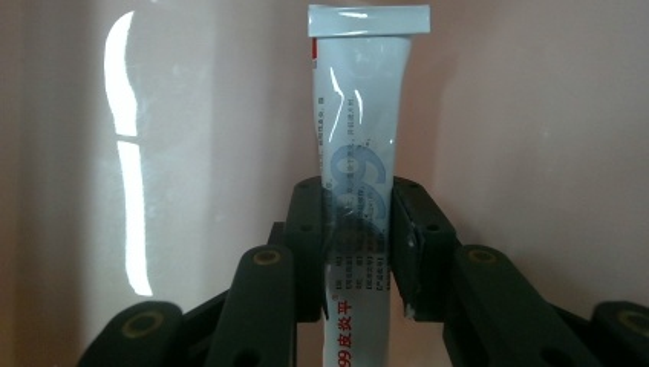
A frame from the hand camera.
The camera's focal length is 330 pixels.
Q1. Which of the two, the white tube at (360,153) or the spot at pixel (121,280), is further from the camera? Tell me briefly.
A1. Looks like the spot at pixel (121,280).

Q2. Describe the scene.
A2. A black two-fingered gripper holds a white tube with a flat crimped end and red and dark Chinese lettering. Behind it is a smooth, shiny, pale surface with a bright light reflection on the left.

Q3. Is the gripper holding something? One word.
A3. Yes

